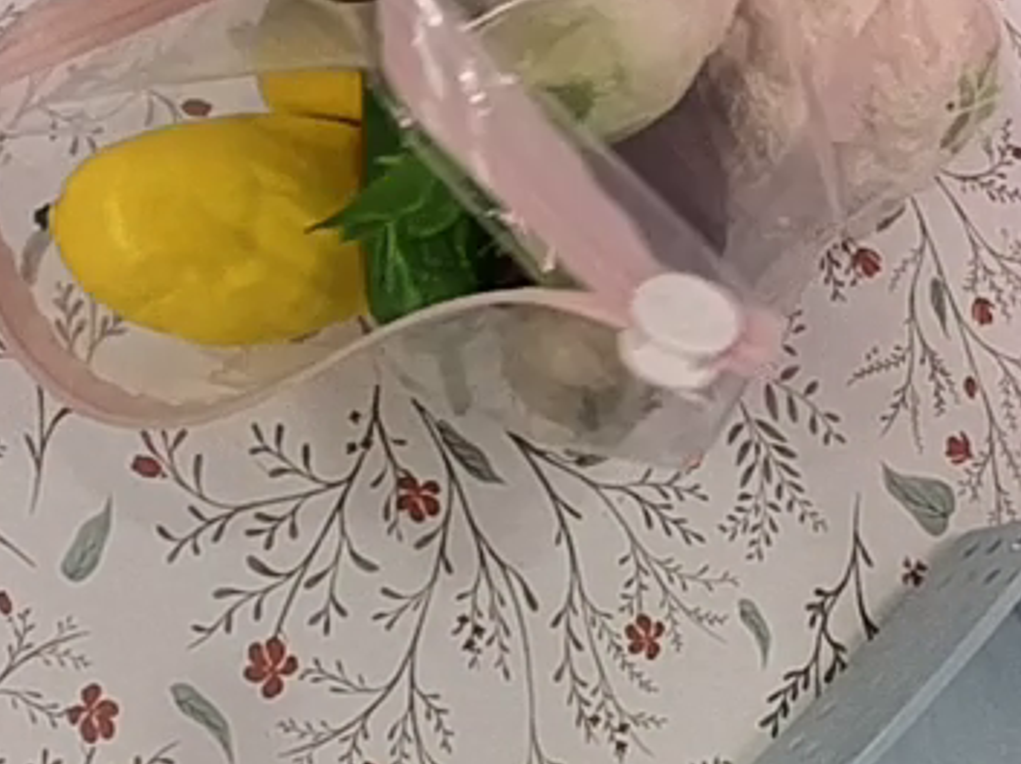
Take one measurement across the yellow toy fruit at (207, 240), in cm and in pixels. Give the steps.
Actual size ≈ 5.6 cm
Edge pixels: (205, 124), (210, 344)
Apparent size = √((210 − 205)² + (344 − 124)²) = 220 px
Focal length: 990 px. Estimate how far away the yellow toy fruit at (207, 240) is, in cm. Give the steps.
Depth = focal length × actual size / apparent size = 990 × 5.6 / 220 = 25.2 cm
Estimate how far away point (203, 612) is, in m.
0.310
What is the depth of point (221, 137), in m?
0.236
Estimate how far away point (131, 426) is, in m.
0.322
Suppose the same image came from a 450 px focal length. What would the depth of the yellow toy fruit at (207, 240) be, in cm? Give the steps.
Depth = focal length × actual size / apparent size = 450 × 5.6 / 220 = 11.5 cm
